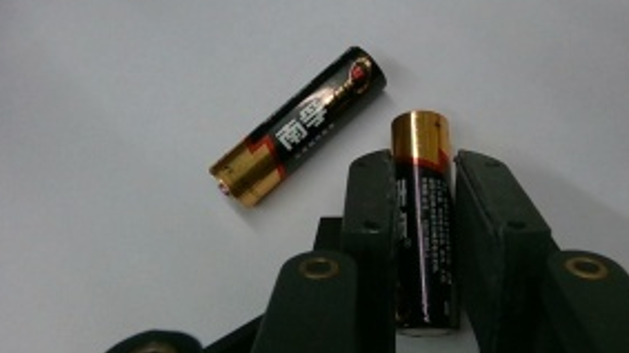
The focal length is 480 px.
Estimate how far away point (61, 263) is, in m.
0.13
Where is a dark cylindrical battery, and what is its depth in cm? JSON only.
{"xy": [425, 305], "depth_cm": 8.2}
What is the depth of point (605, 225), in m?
0.10
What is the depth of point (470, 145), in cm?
11.9
